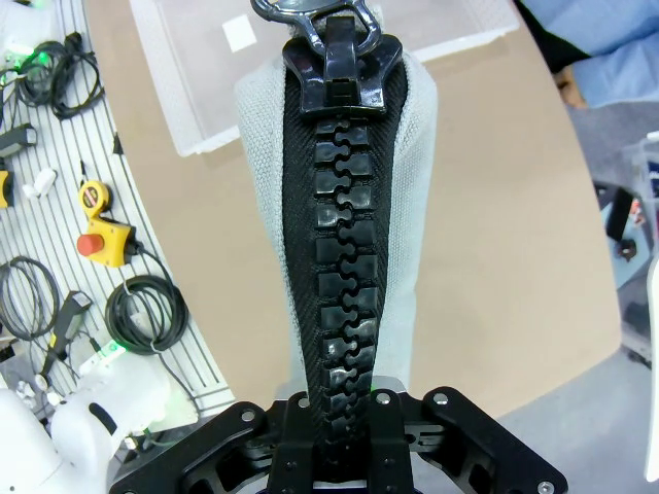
<question>Which one is closer up, the spot at (305, 283) or the spot at (542, 148)?</question>
<answer>The spot at (305, 283).</answer>
<question>How distant is the spot at (393, 469) from the spot at (236, 166)?</question>
<answer>44.0 centimetres.</answer>
<question>I want to know how far the spot at (393, 469) is from the camera.</question>
<answer>7.4 centimetres.</answer>
<question>From where the camera is, is the spot at (115, 87) the more distant one compared to the spot at (574, 430)?</question>
<answer>No.</answer>
<question>I want the one farther from the camera, the spot at (236, 166) or the spot at (313, 375).</question>
<answer>The spot at (236, 166).</answer>
